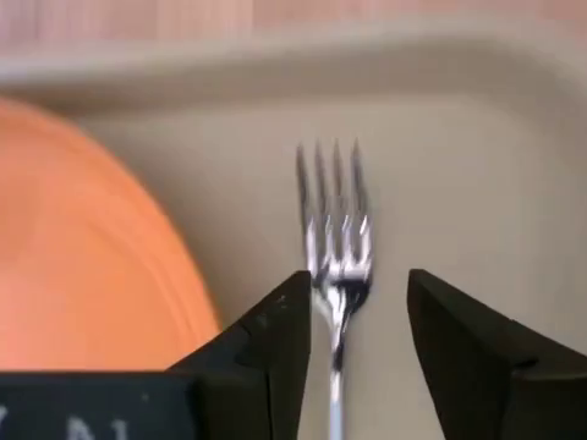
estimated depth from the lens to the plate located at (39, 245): 19 centimetres
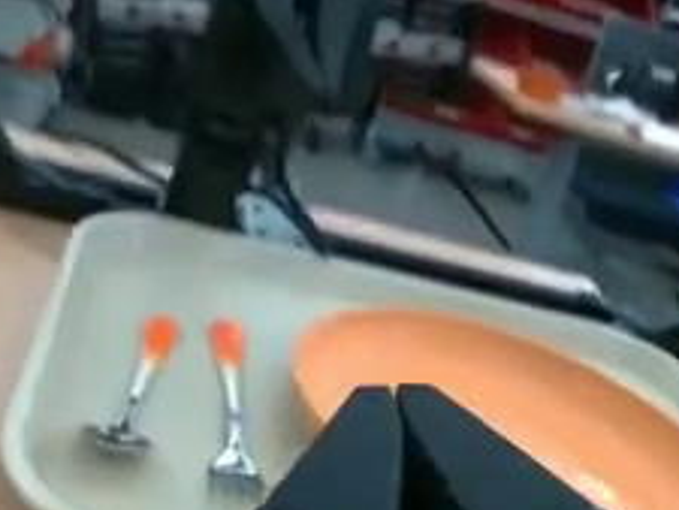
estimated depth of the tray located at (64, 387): 45 centimetres
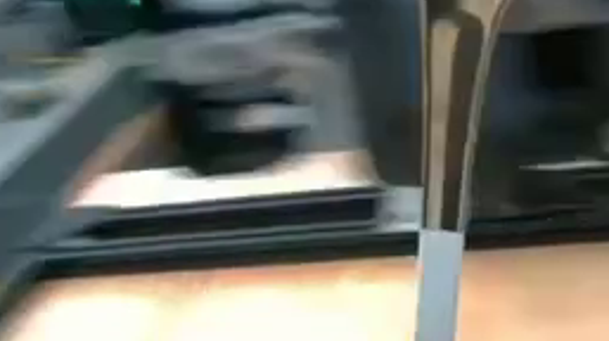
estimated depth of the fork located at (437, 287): 9 centimetres
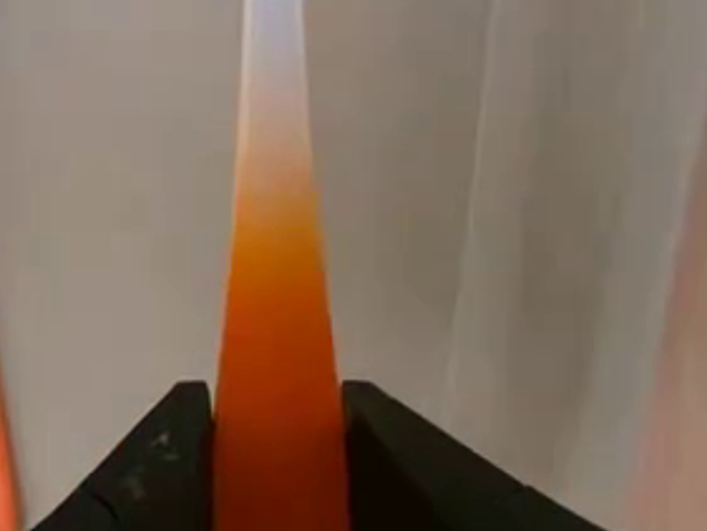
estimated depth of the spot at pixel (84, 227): 13 centimetres
